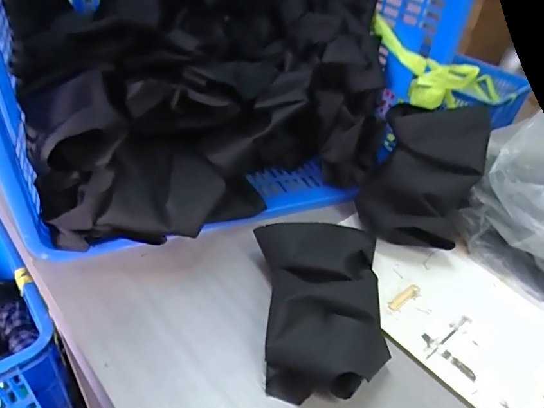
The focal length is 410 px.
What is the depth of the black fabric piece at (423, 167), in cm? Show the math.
Edge pixels: (447, 109), (397, 244)
Real size ≈ 21.3 cm
Apparent size = √((447 − 397)² + (244 − 109)²) = 144 px
Distance = focal length × real size / apparent size = 410 × 21.3 / 144 = 60.6 cm
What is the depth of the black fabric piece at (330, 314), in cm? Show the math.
Edge pixels: (298, 222), (298, 405)
Real size ≈ 22.2 cm
Apparent size = 405 − 222 = 183 px
Distance = focal length × real size / apparent size = 410 × 22.2 / 183 = 49.7 cm
